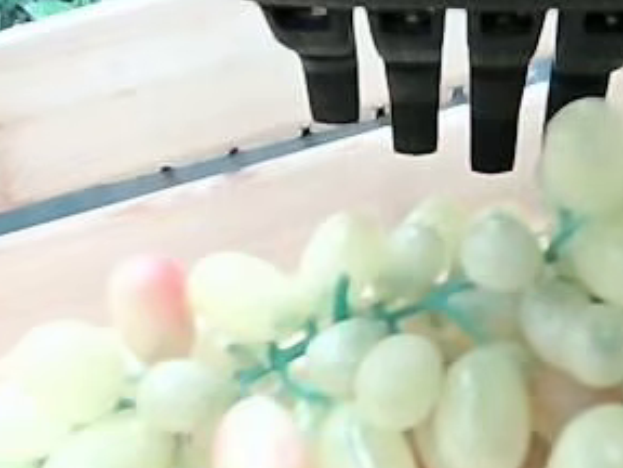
camera depth of point (20, 239):
274mm
distance camera to point (362, 297):
155mm
point (386, 287) depth:
153mm
sensor-to-point (349, 18) distance:
115mm
